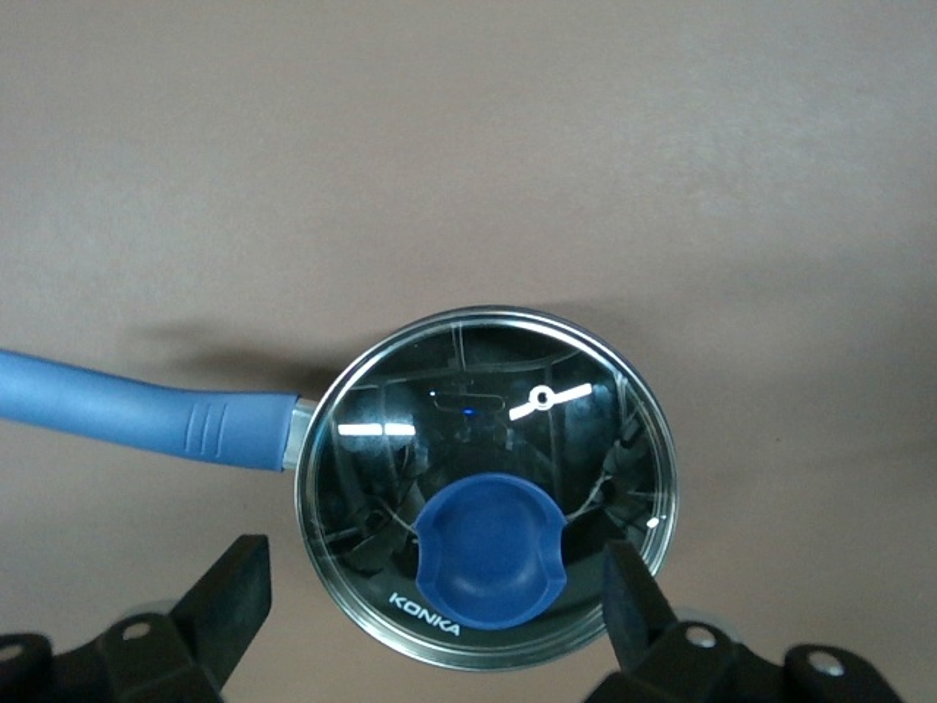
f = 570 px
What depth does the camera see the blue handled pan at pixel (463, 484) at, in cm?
around 20.5 cm
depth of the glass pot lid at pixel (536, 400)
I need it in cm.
around 26.0 cm
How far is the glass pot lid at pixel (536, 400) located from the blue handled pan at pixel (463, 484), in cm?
around 6.9 cm
